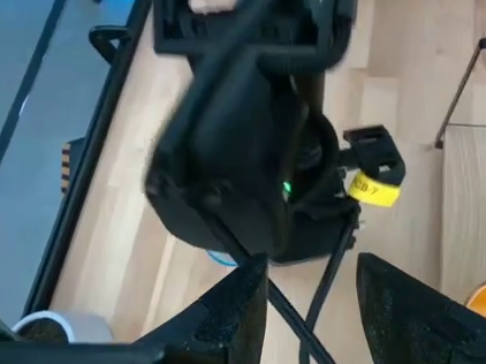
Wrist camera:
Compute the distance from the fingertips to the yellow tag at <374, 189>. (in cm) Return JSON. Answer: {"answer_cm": 19}
